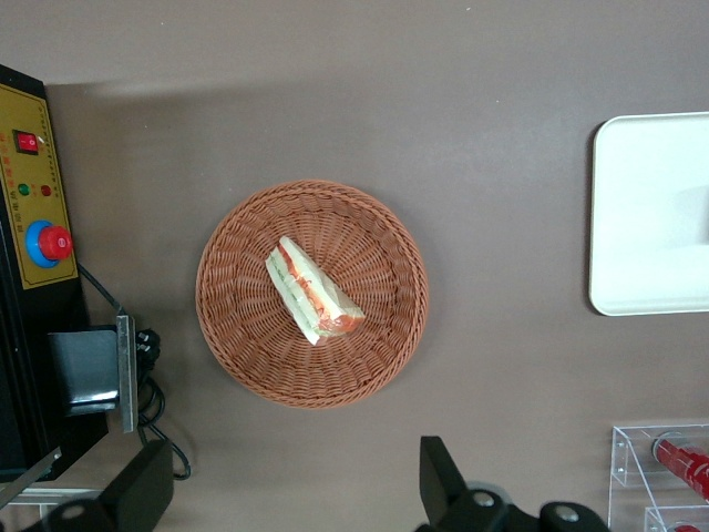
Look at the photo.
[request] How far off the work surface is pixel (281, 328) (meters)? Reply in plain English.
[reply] It's 0.016 meters up.
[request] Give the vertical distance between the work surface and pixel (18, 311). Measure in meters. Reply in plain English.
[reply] It's 0.134 meters up.
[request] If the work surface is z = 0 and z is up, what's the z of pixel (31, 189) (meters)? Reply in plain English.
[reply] Its height is 0.081 meters.
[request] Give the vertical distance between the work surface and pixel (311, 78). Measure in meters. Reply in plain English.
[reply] Its height is 0.000 meters.
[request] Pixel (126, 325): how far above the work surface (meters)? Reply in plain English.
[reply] It's 0.078 meters up.
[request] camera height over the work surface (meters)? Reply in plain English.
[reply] The camera is at 0.582 meters.
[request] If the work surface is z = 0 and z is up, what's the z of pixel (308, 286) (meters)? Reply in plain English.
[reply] Its height is 0.092 meters.
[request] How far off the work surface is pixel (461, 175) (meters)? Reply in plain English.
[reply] It's 0.000 meters up.
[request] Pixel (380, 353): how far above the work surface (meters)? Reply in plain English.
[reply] Its height is 0.034 meters.
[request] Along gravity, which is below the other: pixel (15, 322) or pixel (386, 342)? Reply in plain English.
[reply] It's pixel (386, 342).
